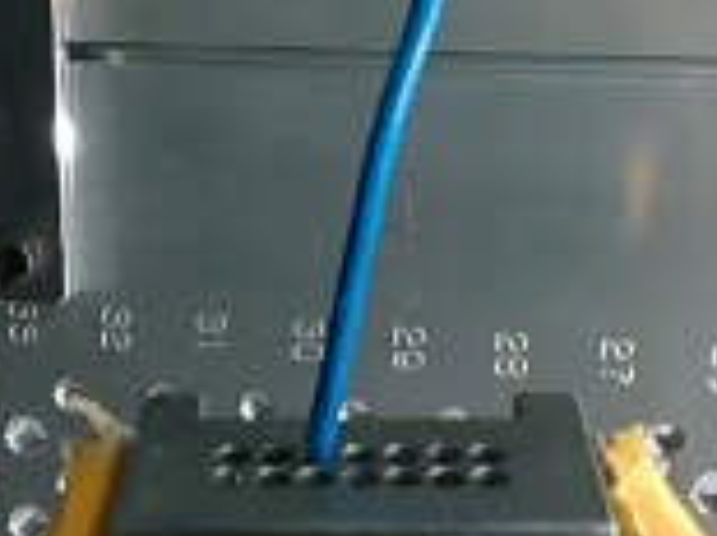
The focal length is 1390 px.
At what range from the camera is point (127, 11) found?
265mm

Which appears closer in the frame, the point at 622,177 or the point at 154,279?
the point at 622,177

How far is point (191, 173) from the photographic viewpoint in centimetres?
27.0

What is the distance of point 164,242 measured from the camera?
0.275 m

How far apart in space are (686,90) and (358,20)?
0.061m

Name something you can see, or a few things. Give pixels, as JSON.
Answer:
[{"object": "cable", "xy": [381, 164]}]

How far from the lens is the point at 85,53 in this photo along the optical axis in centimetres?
26.9

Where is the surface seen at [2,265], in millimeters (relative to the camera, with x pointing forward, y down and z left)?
(276, 0, 71)

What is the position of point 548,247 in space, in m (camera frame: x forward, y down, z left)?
(0.262, -0.004, -0.036)

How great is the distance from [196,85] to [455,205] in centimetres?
5.5

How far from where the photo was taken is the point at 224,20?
0.262 metres

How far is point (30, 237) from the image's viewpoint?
0.274 m

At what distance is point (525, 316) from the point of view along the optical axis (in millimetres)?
266

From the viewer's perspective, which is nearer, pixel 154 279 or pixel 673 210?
pixel 673 210

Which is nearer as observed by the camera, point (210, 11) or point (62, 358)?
point (210, 11)

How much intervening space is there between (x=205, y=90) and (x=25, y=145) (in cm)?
3.7

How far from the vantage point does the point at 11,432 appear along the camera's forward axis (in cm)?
29.1

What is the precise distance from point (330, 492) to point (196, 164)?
0.535 feet
